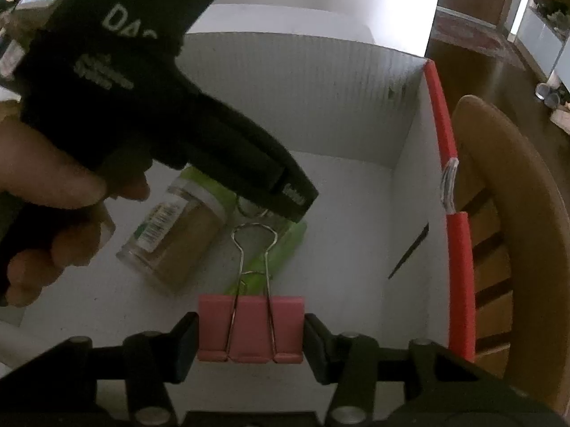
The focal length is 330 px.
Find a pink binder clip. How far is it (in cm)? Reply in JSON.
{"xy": [251, 327], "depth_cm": 12.6}
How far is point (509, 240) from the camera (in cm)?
24.8
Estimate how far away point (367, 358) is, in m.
0.08
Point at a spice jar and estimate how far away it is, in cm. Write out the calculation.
Pixel: (174, 242)
Edges: (153, 208), (209, 250)
Size in pixels = √((209 - 153)² + (250 - 208)²) = 70 px
Physical size ≈ 4.5 cm
Distance from the camera = focal length · physical size / size in pixels = 330 · 4.5 / 70 = 21.2 cm
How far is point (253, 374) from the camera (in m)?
0.20
